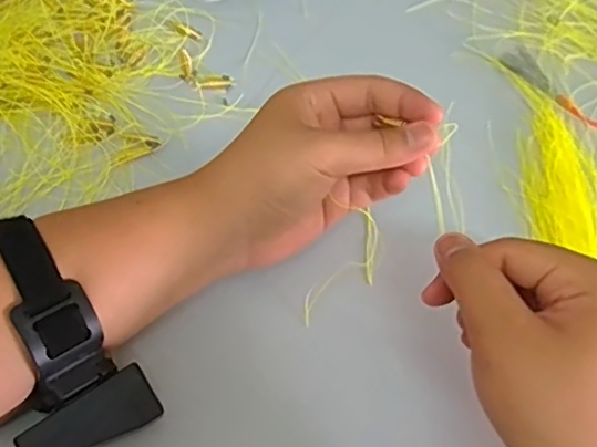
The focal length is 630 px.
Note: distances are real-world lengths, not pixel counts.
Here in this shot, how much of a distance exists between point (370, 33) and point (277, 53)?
0.243ft

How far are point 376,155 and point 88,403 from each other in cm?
18.5

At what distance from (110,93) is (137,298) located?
0.180 m

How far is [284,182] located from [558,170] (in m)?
0.216

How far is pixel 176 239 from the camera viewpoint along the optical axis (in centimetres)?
30.3

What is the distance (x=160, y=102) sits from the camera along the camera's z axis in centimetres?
42.8

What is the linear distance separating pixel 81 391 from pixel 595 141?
38.0 cm

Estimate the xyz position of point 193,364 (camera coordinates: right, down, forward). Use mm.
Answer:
(-61, 80, 343)

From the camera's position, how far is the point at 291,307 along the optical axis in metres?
0.364

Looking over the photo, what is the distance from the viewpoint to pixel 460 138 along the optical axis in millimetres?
466

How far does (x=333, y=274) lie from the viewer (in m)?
0.377

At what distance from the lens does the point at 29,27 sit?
1.416ft

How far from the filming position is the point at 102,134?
0.404m

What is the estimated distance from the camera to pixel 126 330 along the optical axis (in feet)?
1.006

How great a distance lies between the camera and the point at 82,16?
44.9 cm

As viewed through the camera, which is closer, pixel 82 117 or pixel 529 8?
pixel 82 117

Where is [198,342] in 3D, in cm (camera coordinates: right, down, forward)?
(-5.8, 6.8, 34.6)

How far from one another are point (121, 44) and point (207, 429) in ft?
0.897

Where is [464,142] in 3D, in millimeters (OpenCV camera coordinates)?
(108, -53, 465)
